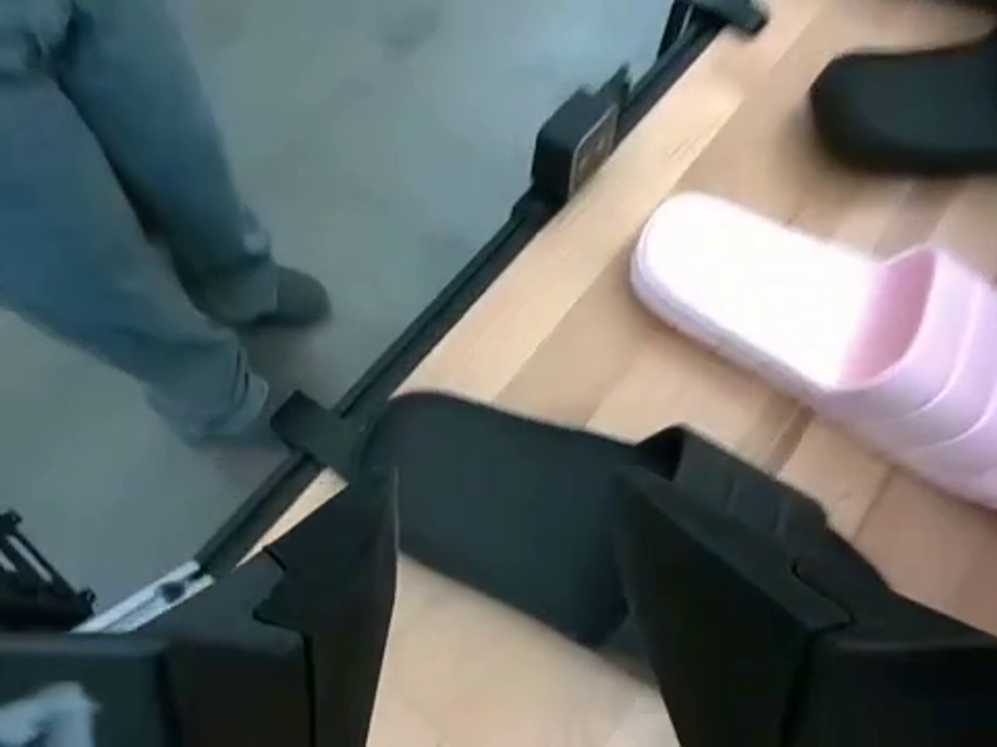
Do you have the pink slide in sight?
yep

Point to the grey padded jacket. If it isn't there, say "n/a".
n/a

